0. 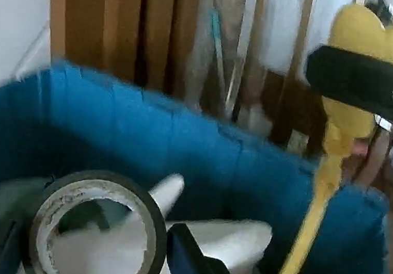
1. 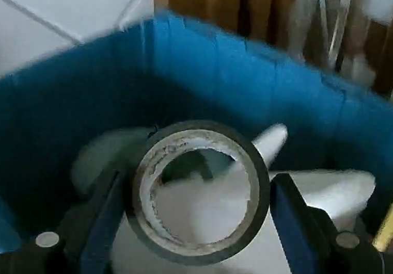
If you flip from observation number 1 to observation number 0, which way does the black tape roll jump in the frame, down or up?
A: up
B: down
B
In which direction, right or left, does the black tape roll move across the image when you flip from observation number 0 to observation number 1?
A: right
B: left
A
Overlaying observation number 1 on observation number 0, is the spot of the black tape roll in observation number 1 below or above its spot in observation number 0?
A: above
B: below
A
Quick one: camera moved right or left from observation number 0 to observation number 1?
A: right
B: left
B
